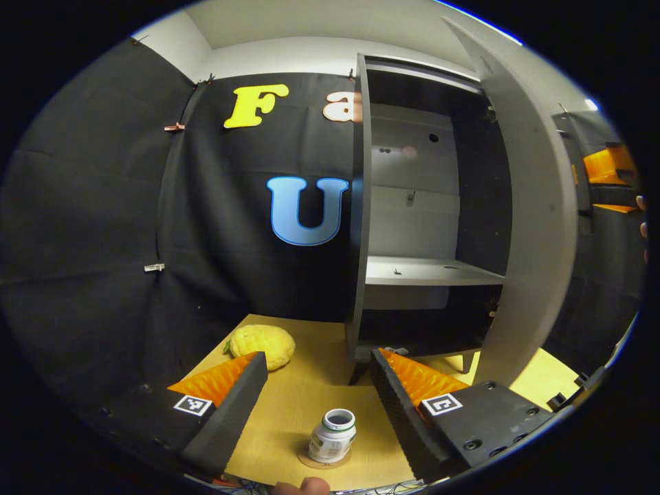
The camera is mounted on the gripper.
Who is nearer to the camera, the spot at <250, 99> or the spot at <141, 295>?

spot at <141, 295>

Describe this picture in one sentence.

A fisheye view past two gripper fingers shows a wooden surface with a small white container and a yellow object, beside an open cabinet and black cloth with colourful letters on it.

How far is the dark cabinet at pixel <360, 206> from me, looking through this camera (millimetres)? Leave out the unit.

408

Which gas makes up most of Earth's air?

Nitrogen

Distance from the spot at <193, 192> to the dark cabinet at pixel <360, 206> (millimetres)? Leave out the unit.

757

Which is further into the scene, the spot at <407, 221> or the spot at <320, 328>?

spot at <320, 328>

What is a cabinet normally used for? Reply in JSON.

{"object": "cabinet", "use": "storing things"}

